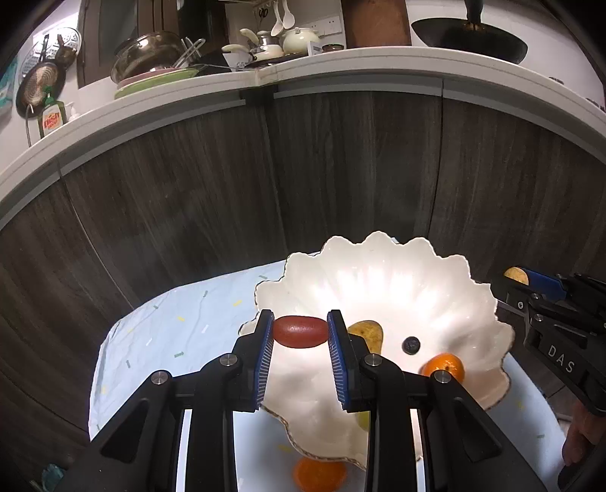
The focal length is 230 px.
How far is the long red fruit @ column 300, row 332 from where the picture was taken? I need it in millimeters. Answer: I'd estimate 105 mm.
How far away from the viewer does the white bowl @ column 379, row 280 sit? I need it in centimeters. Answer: Somewhere near 30.5 cm.
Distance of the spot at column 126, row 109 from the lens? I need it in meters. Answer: The camera is 0.231 m from the spot at column 126, row 109.
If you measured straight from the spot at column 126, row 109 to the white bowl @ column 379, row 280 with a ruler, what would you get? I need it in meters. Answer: It's about 0.469 m.
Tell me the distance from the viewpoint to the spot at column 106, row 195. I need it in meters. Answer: 0.275 m, roughly.
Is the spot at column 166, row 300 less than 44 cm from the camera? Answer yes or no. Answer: yes
